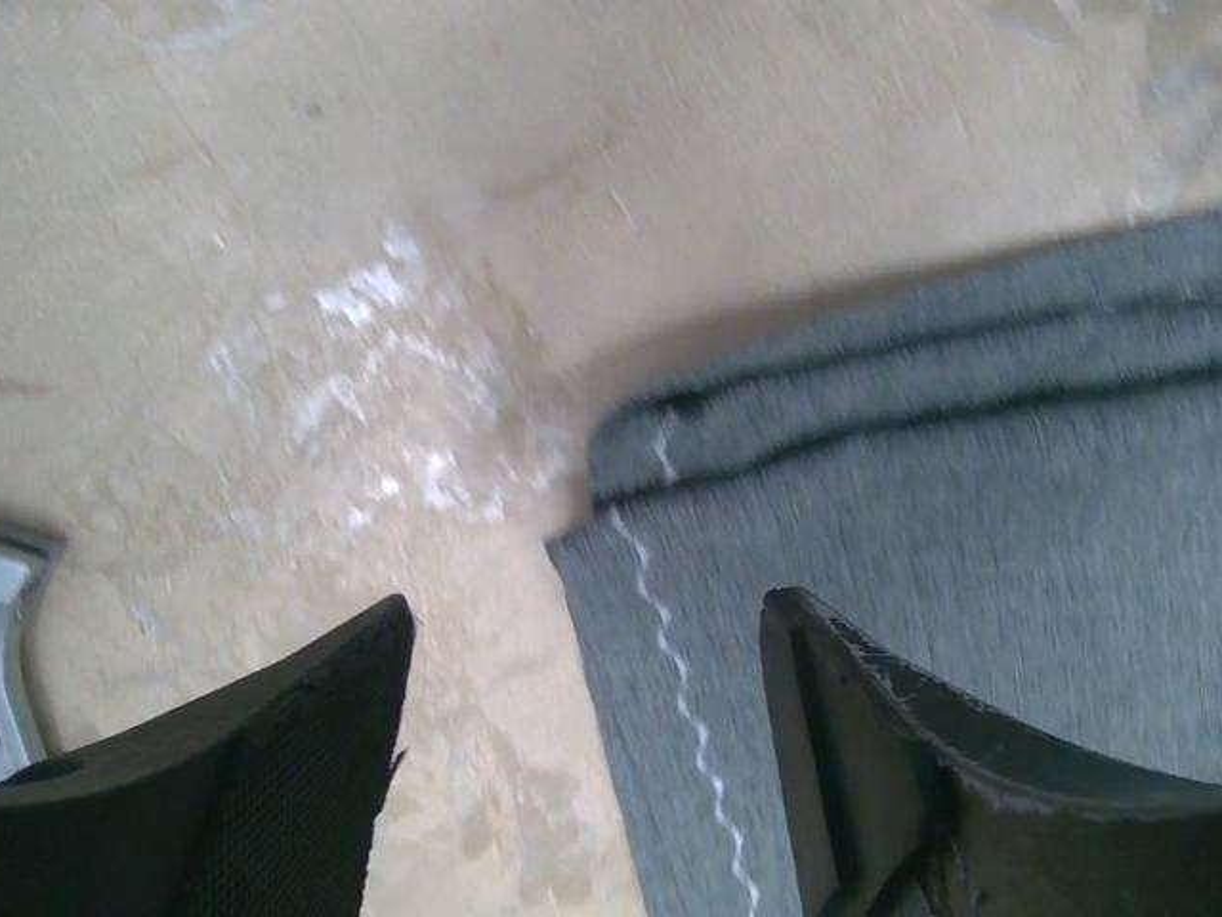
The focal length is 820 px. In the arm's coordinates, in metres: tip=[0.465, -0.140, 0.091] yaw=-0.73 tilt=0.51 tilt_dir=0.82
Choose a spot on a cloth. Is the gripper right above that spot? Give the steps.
Cloth: at (1083, 467)
Where the gripper would land: (608, 471)
Gap right in the image ≈ 0.131 m
Gap up in the image ≈ 0.001 m
Image right, in the arm's axes = (cos(yaw), sin(yaw)) = (cos(-0.73), sin(-0.73)) = (0.745, -0.667)
Image up, in the arm's axes = (-sin(yaw), cos(yaw)) = (0.667, 0.745)
Move = gap right × image right + gap up × image up = 0.131 × (0.745, -0.667) + 0.001 × (0.667, 0.745) = (0.098, -0.087) m
Goal = tip + move = (0.465, -0.140) + (0.098, -0.087) = (0.563, -0.227) m
Distance to move = √(0.098² + (-0.087)²) = 0.131 m
Lined up (within 0.02 m)? 0.131 ≥ 0.02, so no
